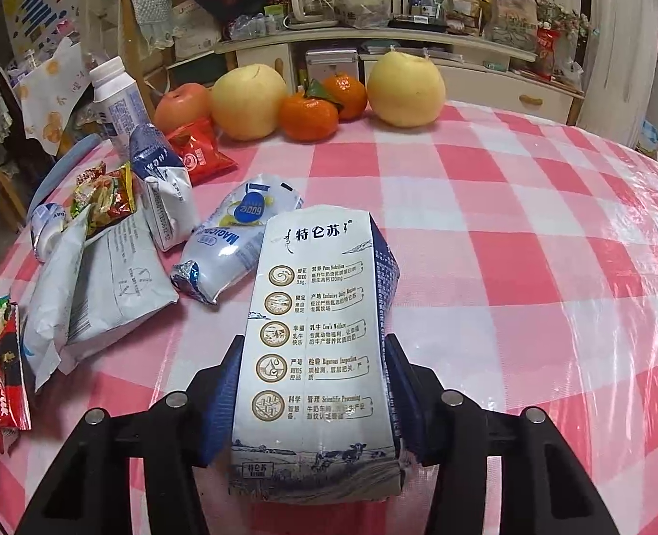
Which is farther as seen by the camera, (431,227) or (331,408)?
(431,227)

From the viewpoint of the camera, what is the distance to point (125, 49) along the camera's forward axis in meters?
0.746

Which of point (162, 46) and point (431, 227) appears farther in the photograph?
point (162, 46)

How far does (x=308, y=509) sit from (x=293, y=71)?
1.393m

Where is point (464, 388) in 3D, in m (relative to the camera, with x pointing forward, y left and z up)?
(0.117, -0.062, -0.055)

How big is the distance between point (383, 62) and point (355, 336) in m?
0.257

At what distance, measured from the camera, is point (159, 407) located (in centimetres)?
6.6

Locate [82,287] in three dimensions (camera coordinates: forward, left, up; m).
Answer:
(0.144, 0.161, -0.013)

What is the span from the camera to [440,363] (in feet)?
0.414

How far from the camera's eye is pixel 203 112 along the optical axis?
0.259 m

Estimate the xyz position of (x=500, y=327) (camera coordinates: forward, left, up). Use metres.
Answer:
(0.133, -0.089, -0.031)

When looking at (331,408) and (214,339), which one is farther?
(214,339)

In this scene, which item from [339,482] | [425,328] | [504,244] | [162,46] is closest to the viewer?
[339,482]

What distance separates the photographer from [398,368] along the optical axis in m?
0.091

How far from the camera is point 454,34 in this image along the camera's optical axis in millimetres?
907

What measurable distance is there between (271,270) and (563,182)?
27.6 cm

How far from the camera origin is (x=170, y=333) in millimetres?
145

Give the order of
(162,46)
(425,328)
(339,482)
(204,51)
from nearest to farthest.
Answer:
(339,482), (425,328), (162,46), (204,51)

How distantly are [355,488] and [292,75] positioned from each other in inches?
54.57

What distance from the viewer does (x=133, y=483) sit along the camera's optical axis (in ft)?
0.298

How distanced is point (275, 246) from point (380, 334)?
6.6 cm

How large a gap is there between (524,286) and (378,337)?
0.355ft

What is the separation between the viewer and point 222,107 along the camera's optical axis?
23.7 centimetres
